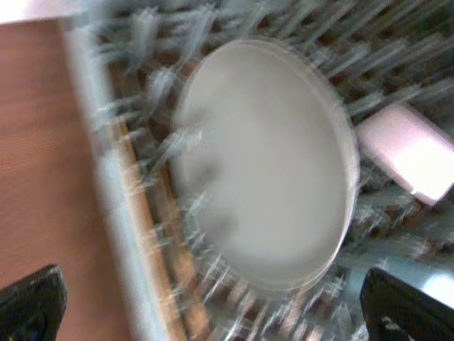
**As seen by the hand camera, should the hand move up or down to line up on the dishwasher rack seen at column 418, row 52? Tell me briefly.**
Shift up, then it points at the dishwasher rack.

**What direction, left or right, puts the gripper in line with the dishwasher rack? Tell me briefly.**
From what I can see, right.

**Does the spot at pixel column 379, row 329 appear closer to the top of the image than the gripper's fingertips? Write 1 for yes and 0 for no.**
0.

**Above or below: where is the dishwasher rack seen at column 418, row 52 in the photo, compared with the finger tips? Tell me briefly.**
The dishwasher rack seen at column 418, row 52 appears above the finger tips in the photo.

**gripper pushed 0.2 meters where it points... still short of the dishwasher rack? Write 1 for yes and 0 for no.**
1

